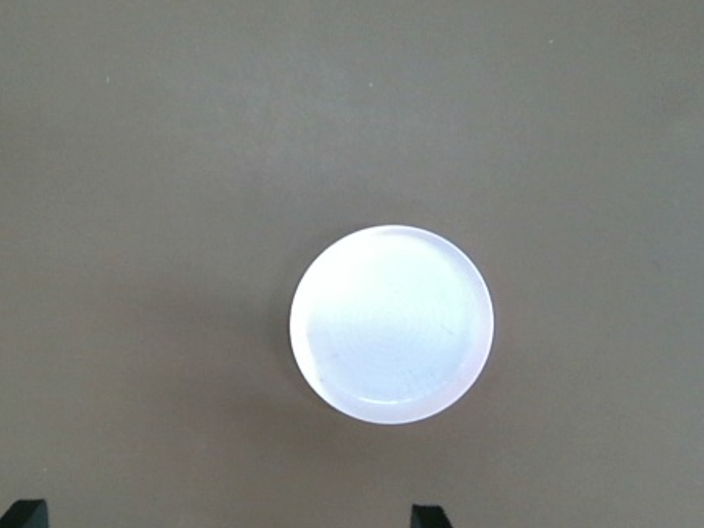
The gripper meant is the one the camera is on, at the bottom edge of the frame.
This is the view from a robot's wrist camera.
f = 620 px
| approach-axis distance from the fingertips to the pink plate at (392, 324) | 0.410 m |
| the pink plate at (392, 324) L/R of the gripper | Right |
